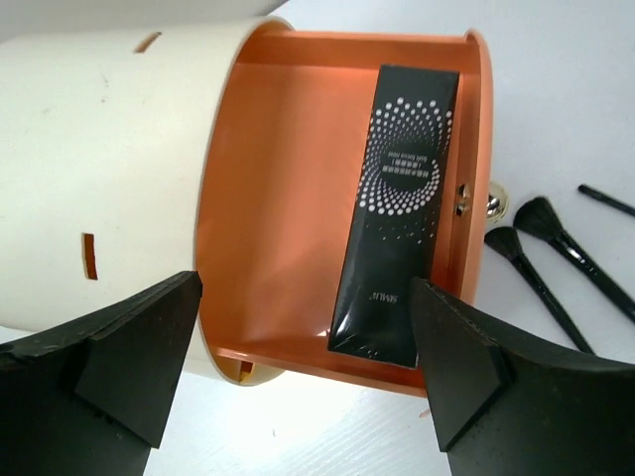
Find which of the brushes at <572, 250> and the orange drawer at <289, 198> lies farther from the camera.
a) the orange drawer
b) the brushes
b
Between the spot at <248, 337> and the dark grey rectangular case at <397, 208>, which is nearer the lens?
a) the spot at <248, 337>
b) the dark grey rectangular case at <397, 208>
b
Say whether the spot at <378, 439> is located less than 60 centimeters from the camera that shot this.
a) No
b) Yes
b
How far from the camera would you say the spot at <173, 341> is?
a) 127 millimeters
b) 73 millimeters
a
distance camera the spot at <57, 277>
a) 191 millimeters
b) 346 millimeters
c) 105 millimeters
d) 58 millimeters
a
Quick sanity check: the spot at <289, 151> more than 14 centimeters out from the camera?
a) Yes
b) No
a
